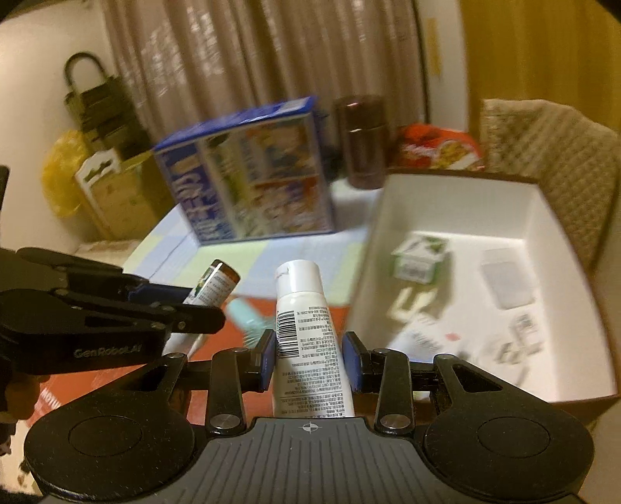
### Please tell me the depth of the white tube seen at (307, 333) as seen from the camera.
13.2 centimeters

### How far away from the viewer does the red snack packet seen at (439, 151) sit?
50.9 centimeters

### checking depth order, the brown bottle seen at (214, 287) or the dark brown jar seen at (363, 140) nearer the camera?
the brown bottle

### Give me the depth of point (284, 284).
15.1 centimeters

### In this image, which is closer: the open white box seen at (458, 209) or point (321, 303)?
point (321, 303)

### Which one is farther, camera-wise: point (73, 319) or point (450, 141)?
point (450, 141)

